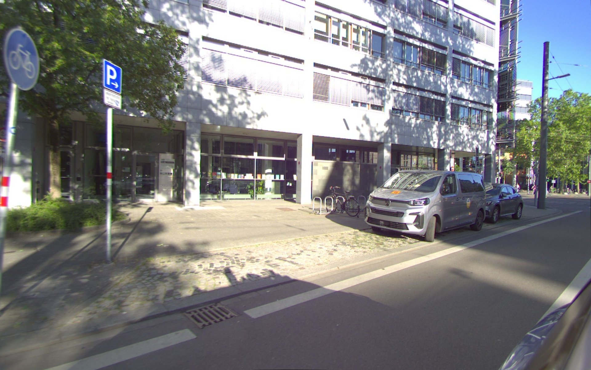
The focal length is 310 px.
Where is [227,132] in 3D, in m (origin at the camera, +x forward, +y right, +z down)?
(16.93, -3.55, -2.61)

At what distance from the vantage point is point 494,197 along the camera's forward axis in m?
11.8

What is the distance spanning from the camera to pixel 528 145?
63929 mm

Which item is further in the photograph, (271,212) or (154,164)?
(154,164)

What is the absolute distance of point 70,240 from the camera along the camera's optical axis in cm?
654

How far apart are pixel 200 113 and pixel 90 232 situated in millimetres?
7766

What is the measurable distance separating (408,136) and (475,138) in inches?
291

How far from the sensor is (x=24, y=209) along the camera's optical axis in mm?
7420

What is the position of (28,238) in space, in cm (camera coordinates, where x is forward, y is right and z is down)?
(664, -572, 118)

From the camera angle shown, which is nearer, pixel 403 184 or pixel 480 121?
pixel 403 184

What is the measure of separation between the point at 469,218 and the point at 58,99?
12.5 metres

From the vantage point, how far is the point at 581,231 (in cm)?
967

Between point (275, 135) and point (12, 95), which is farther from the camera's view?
point (275, 135)

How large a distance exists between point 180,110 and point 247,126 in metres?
3.14

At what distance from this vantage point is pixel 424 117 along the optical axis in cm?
2092

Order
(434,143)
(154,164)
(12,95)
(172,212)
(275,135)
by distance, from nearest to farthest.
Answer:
(12,95) → (172,212) → (154,164) → (275,135) → (434,143)

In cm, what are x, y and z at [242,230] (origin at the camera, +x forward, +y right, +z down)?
(809, -130, 125)

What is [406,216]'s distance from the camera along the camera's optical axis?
7706mm

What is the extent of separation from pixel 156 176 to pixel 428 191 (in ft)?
42.0

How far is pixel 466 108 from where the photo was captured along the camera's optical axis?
23.4 meters

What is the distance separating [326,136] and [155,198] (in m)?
9.73

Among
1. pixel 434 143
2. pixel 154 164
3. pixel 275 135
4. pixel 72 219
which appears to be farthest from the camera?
pixel 434 143

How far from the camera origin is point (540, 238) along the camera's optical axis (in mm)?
8451
